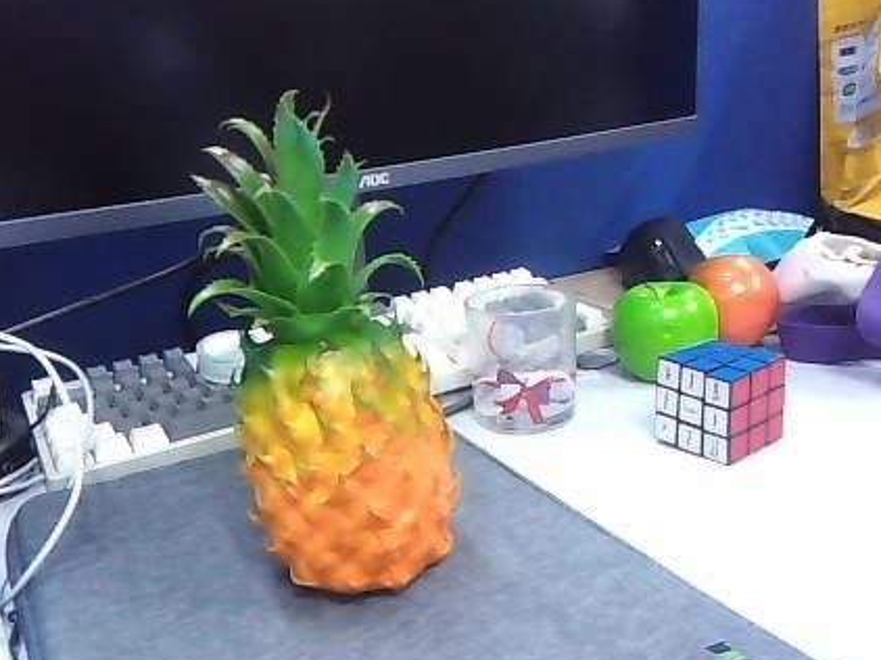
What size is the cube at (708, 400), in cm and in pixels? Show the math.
True size: about 7.9 cm
Edge pixels: (657, 397), (784, 406)
Apparent size = sqrt((784 - 657)^2 + (406 - 397)^2) = 127 px
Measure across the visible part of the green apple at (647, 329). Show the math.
True size: about 8.0 cm
Edge pixels: (617, 351), (704, 290)
Apparent size = sqrt((704 - 617)^2 + (351 - 290)^2) = 106 px
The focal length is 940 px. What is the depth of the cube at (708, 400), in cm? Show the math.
Depth = focal length * true size / apparent size = 940 * 7.9 / 127 = 58.5 cm
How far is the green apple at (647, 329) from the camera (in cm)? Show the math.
Depth = focal length * true size / apparent size = 940 * 8.0 / 106 = 70.9 cm
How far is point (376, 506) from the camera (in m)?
0.422
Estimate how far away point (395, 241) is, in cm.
85.3
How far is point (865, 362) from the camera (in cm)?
73.6
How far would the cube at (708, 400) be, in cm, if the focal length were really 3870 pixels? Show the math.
Depth = focal length * true size / apparent size = 3870 * 7.9 / 127 = 240.7 cm
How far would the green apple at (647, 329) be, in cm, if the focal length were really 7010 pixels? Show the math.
Depth = focal length * true size / apparent size = 7010 * 8.0 / 106 = 529.1 cm
